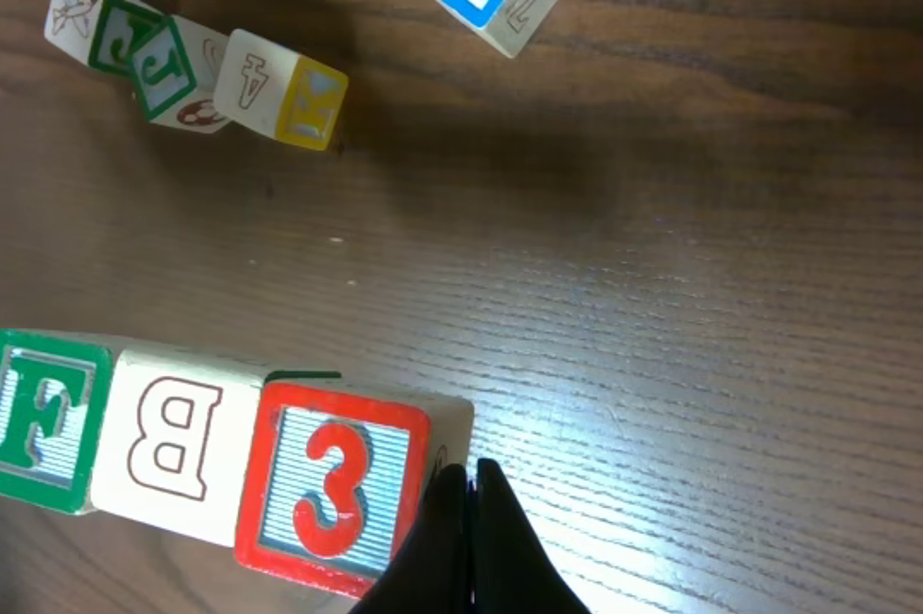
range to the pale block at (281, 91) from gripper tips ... 14.9 centimeters
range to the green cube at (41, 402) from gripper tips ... 7.9 centimeters
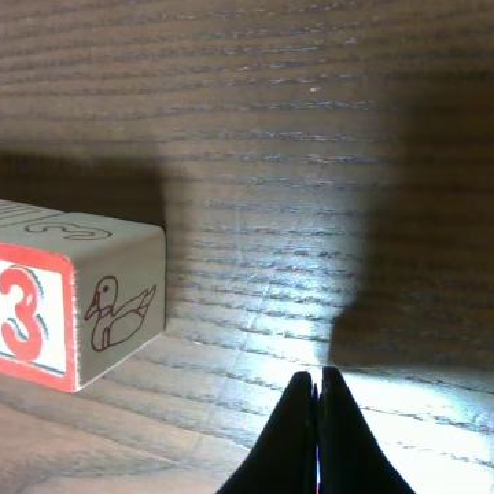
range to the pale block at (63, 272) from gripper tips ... 5.6 centimeters
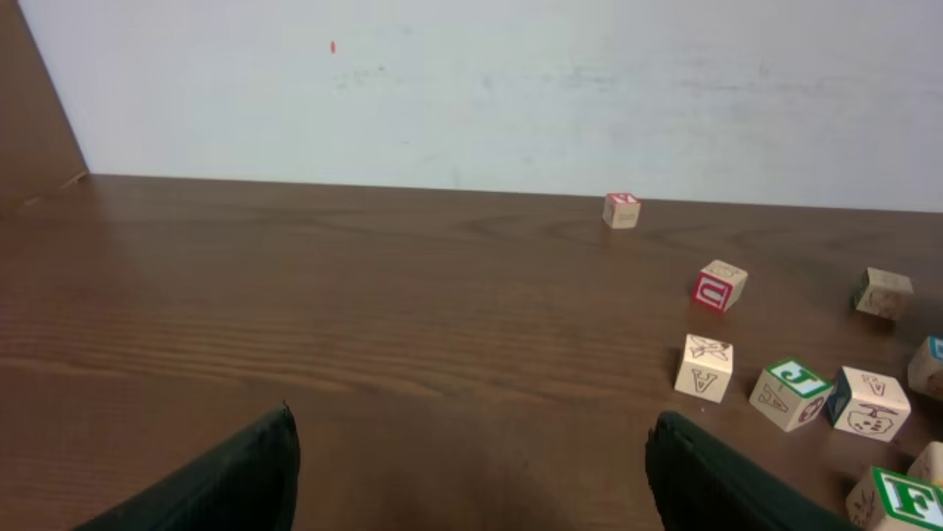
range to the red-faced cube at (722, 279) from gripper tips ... 35.9 centimeters
